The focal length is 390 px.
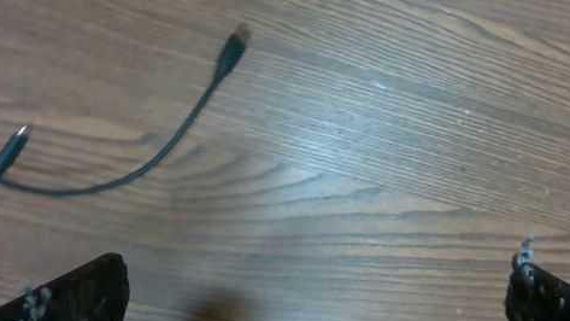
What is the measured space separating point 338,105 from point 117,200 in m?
0.18

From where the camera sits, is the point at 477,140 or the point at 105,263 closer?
the point at 105,263

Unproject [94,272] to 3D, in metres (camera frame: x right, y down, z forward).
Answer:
(-0.040, 0.023, 0.088)

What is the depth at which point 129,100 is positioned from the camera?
0.991 ft

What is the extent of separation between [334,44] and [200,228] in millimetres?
177

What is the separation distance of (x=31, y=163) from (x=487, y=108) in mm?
356

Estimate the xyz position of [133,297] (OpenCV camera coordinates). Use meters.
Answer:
(-0.108, 0.098, 0.298)

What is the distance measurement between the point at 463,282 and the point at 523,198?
8.8 cm

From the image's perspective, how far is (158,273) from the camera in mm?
299

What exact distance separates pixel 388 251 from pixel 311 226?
6.5cm

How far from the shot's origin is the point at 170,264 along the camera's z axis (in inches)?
11.81

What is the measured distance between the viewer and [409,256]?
0.31 metres

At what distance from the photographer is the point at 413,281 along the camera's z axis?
30.9 cm

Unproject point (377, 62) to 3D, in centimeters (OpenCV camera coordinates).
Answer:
(7.6, -8.1, 31.2)

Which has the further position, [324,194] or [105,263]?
[324,194]

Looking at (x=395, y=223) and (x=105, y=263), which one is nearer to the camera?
(x=105, y=263)

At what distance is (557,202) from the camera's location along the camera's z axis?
0.32 metres

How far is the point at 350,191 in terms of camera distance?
30.8cm

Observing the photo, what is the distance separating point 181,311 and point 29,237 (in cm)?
11.9

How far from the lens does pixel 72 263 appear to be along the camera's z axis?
0.30 meters

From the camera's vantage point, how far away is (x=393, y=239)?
0.31m
